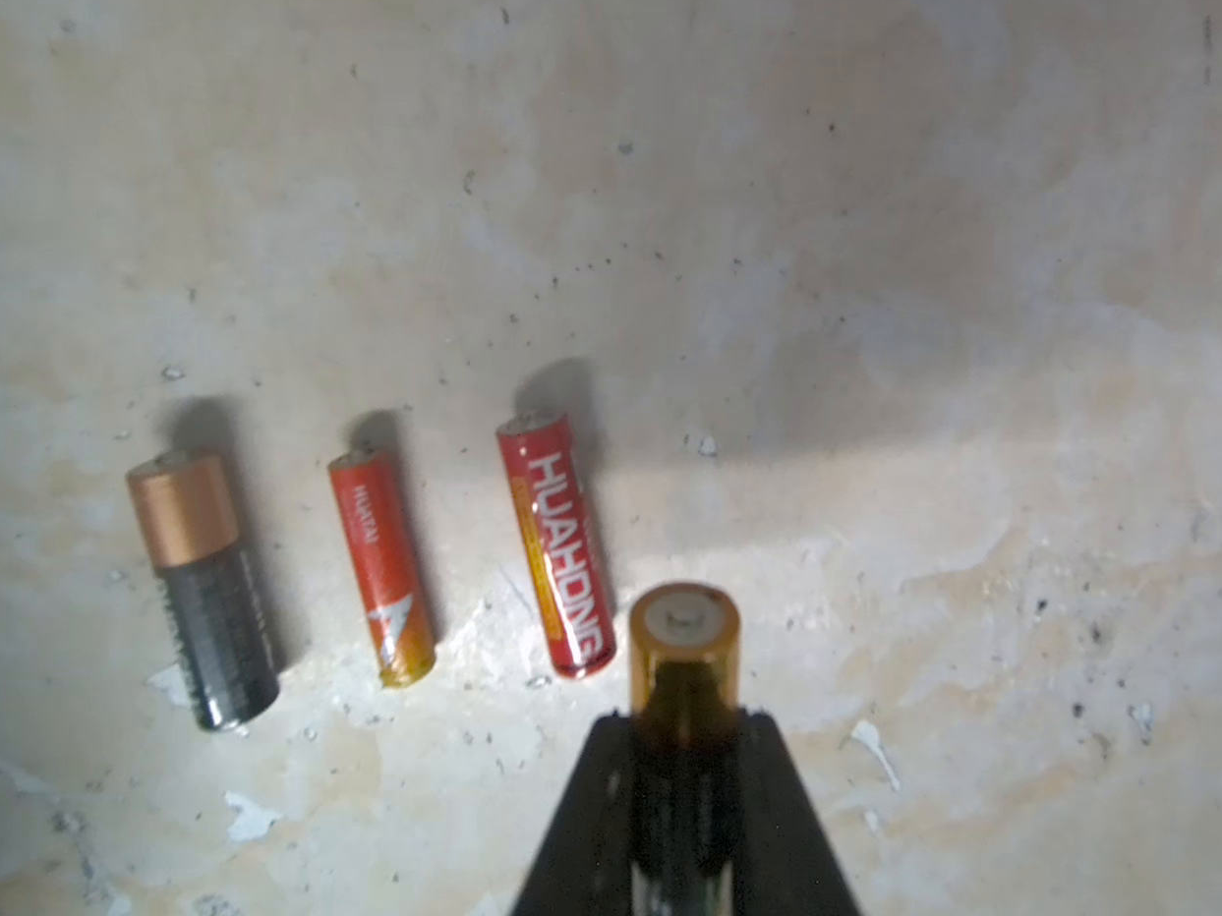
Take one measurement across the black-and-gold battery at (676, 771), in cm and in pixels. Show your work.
Physical span ≈ 1.2 cm
Opposite edges: (635, 771), (732, 771)
Span in the image = 732 − 635 = 97 px
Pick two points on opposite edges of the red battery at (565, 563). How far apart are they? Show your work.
Physical span ≈ 4.8 cm
Opposite edges: (529, 412), (592, 672)
Span in the image = √((592 − 529)² + (672 − 412)²) = 268 px
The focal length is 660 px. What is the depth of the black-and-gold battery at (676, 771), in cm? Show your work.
Distance = focal length × physical span / span in the image = 660 × 1.2 / 97 = 8.2 cm
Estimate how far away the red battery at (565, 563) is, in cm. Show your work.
Distance = focal length × physical span / span in the image = 660 × 4.8 / 268 = 11.8 cm
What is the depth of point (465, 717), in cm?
14.0
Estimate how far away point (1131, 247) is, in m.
0.132
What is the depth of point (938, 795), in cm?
15.4
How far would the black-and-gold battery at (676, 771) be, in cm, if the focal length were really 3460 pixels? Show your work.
Distance = focal length × physical span / span in the image = 3460 × 1.2 / 97 = 42.8 cm
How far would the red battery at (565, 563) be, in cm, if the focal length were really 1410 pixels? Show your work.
Distance = focal length × physical span / span in the image = 1410 × 4.8 / 268 = 25.3 cm
